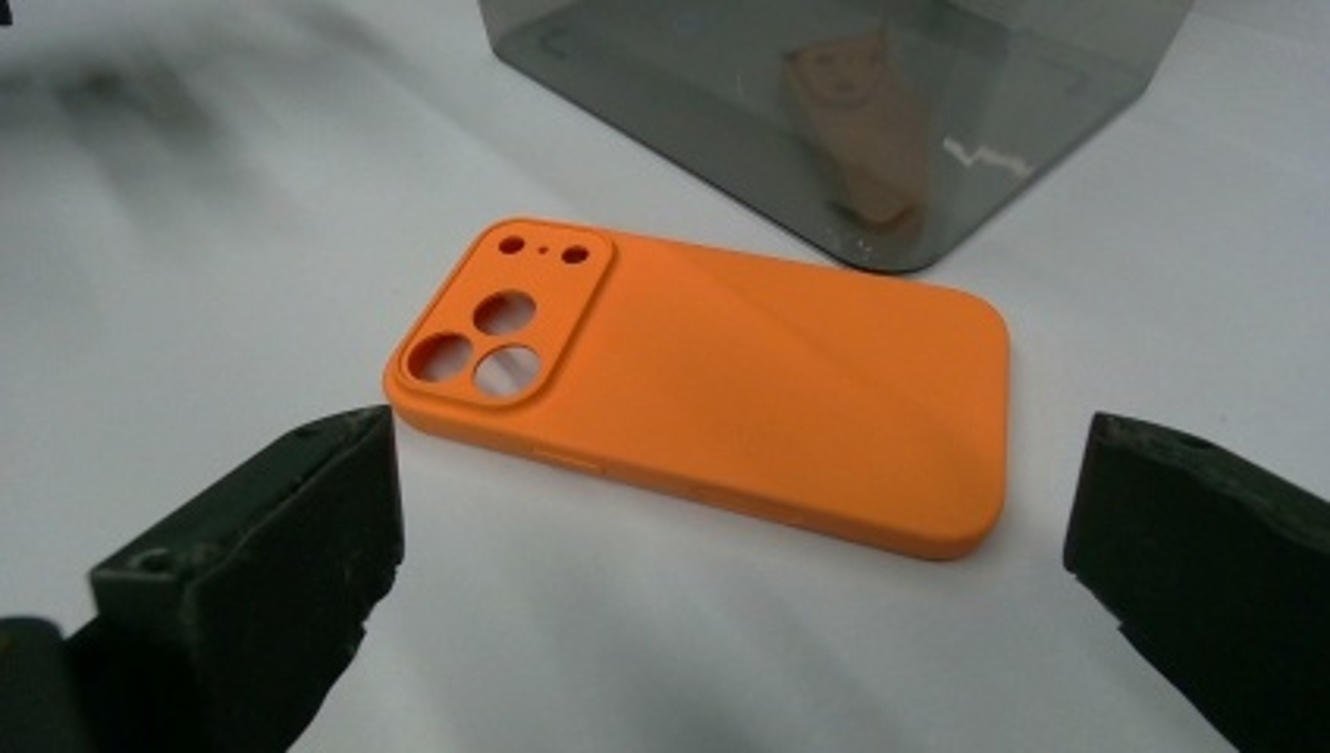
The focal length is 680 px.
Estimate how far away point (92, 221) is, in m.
0.25
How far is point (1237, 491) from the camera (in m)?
0.07
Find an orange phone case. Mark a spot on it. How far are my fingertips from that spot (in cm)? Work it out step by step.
Where the fingertips would meet: at (718, 428), depth: about 11.2 cm
Orange phone case: at (773, 387), depth: about 16.4 cm
Ahead = object depth - fingertip depth = 16.4 - 11.2 = 5.2 cm
Right of the fingertips: about 1.7 cm
Down from the fingertips: about -0.6 cm
Distance = sqrt(ahead^2 + right^2 + down^2) = sqrt(5.2^2 + 1.7^2 + (-0.6)^2) = 5.5 cm
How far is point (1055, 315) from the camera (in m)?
0.18
